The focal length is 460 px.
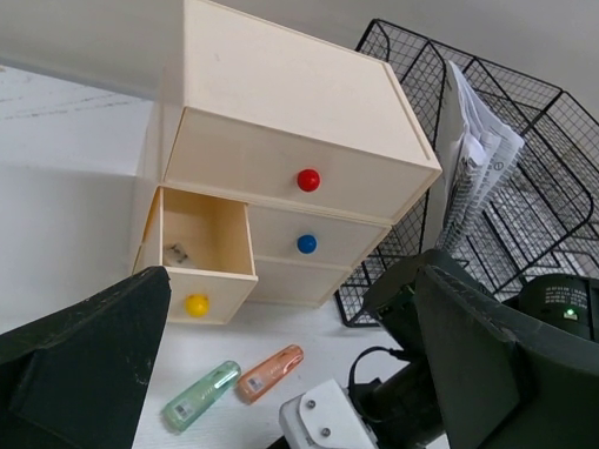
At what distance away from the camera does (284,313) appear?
0.535 m

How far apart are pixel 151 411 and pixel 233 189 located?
0.210 meters

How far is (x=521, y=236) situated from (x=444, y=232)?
0.394m

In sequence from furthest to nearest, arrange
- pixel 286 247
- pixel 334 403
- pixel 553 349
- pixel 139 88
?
pixel 139 88 → pixel 286 247 → pixel 334 403 → pixel 553 349

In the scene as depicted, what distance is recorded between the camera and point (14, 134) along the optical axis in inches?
21.05

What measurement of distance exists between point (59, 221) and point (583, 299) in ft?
1.581

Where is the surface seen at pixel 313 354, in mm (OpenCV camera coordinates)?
(16, 146, 516)

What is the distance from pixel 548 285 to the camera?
0.308 meters

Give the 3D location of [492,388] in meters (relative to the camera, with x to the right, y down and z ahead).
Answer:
(0.037, 0.032, 0.088)

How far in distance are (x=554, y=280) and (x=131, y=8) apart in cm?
58.5

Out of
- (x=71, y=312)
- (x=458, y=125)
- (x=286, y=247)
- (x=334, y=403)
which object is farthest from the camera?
(x=458, y=125)

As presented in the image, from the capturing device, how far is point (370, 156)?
0.378 metres

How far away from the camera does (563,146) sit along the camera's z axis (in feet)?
3.055

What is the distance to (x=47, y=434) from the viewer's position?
0.271 feet

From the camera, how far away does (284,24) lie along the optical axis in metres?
0.651

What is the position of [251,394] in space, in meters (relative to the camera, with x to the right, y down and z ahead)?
(-0.046, 0.164, 0.443)

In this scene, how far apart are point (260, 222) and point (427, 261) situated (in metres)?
0.164

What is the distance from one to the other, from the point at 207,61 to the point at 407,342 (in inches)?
10.21

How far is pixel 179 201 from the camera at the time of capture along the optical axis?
1.381 feet

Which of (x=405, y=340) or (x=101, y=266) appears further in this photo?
(x=101, y=266)

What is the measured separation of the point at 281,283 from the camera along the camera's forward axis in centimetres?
50.8

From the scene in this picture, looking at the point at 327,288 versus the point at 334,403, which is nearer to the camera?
the point at 334,403

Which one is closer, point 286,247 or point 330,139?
point 330,139
